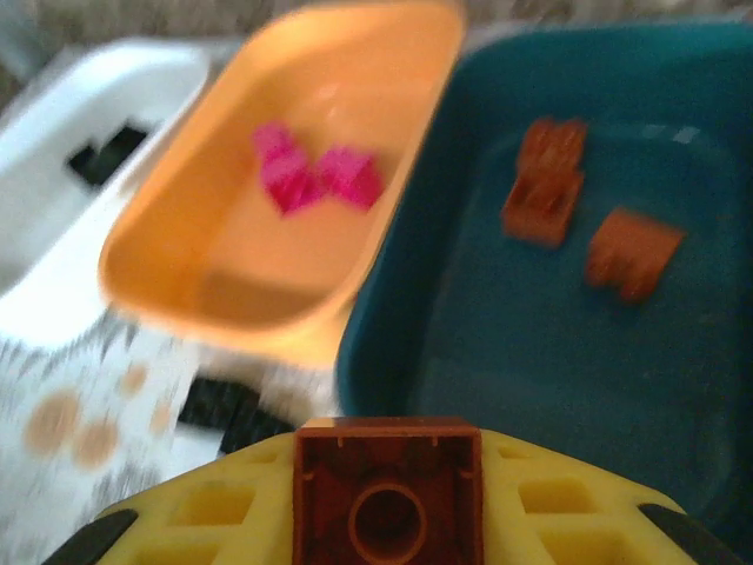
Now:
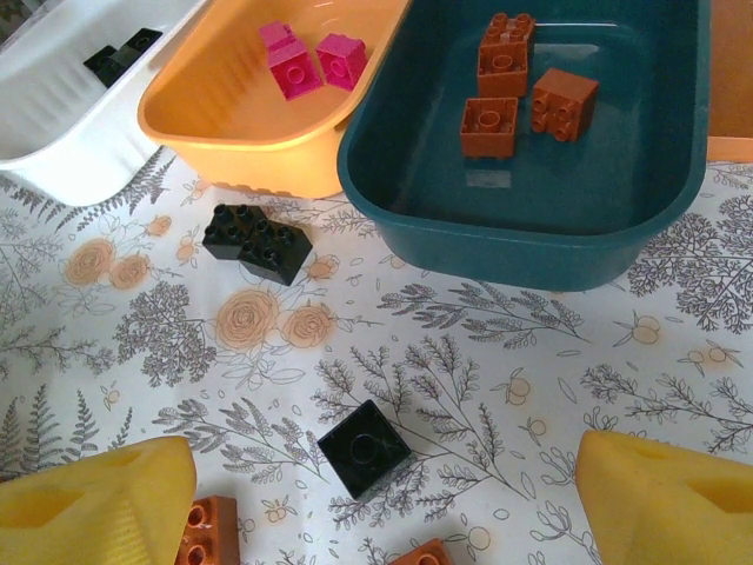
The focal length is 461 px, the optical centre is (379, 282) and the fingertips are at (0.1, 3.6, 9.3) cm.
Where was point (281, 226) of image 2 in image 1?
[268, 419]
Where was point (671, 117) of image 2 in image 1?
out of view
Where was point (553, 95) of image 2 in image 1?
[621, 253]
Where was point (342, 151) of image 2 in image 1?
[344, 350]
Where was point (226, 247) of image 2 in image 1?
[205, 430]
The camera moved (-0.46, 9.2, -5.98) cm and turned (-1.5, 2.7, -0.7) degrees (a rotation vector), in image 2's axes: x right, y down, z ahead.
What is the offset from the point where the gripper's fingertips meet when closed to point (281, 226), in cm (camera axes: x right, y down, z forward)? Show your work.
In image 1: (268, 419)
Lens distortion: small
Without the rotation = (268, 419) rotated by (1.5, -2.7, 0.7) degrees = (244, 406)
Parallax in y = 406 - 226 = 180 px
Pixels from centre = 406 - 282 = 124 px
Depth = (focal length * move down - pixels from centre * move ahead) / parallax = (461 * 9.2 - 124 * (-5.98)) / 180 = (4241.2 - (-741.52)) / 180 = 4982.72 / 180 = 27.7 cm
Right of the camera = (x - centre x) * depth / focal length = (281 - 379) * 27.7 / 461 = -5.9 cm
Down from the camera = (y - centre y) * depth / focal length = (226 - 282) * 27.7 / 461 = -3.4 cm
From the fingertips = (right, down, depth) - fingertips = (-5.9, -3.4, 27.7) - (0.1, 3.6, 9.3) = (-6.0, -7.0, 18.4) cm
Is that point where the fingertips would close? no
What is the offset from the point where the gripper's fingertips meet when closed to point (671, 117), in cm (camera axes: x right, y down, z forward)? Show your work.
In image 1: out of view, so can't triangulate
Estimated depth: about 23.2 cm
Right of the camera: about 14.9 cm
Down from the camera: about -8.4 cm
From the fingertips = (right, down, depth) - fingertips = (14.9, -8.4, 23.2) - (0.1, 3.6, 9.3) = (14.8, -12.0, 13.9) cm
Is that point where the fingertips would close? no
